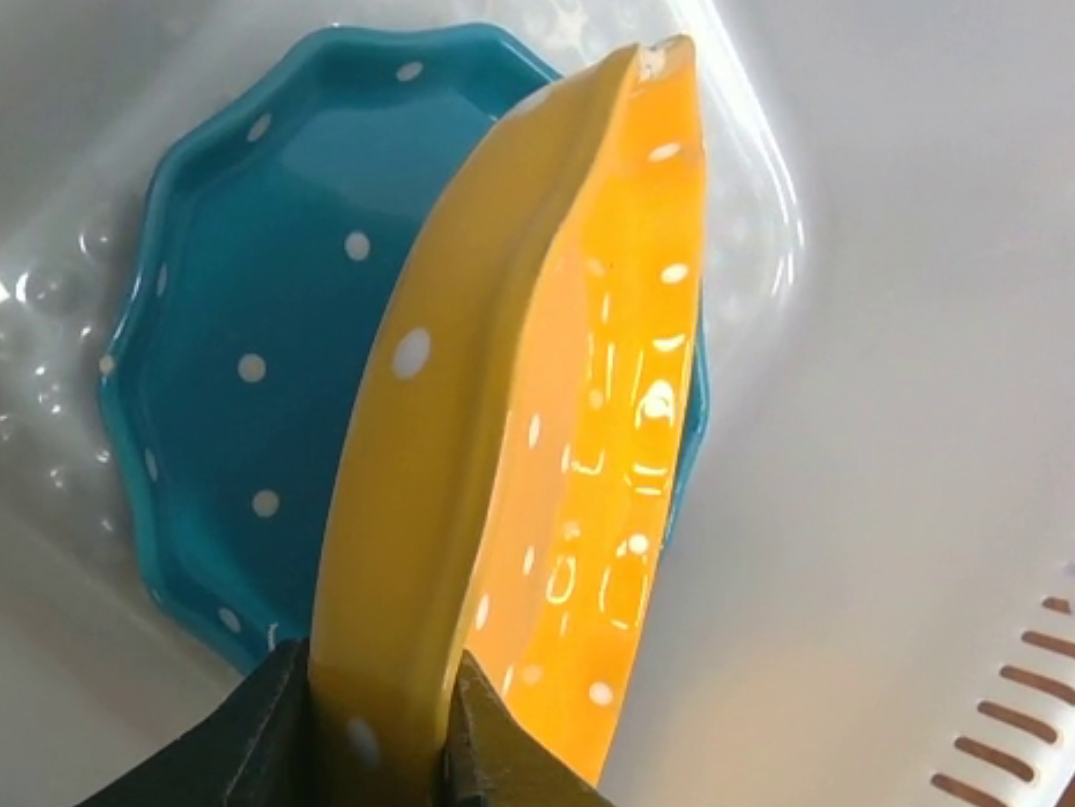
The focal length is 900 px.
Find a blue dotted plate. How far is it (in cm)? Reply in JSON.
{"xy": [287, 206], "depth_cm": 23.2}
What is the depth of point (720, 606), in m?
0.295
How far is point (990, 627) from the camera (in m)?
0.242
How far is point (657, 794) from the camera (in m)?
0.264
